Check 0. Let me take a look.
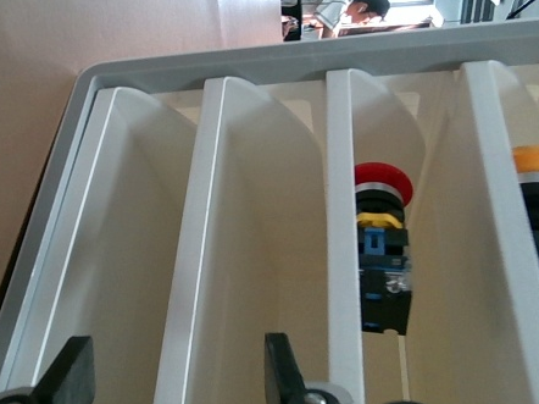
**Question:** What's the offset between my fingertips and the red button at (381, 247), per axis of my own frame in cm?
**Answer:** 8.4 centimeters right; 2.9 centimeters up; 4.1 centimeters forward

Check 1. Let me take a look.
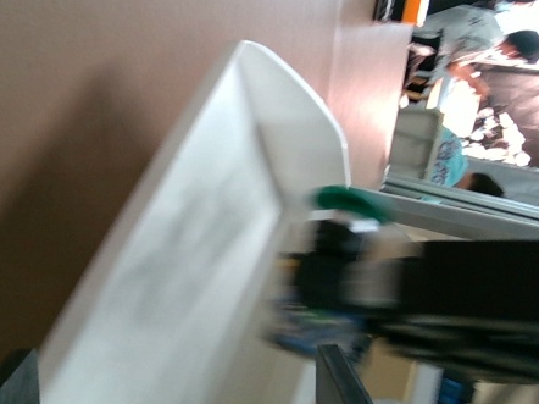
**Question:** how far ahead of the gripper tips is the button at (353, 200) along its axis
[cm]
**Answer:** 15.3 centimeters

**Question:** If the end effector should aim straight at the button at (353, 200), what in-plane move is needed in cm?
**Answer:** 10.5 centimeters right; 3.4 centimeters up

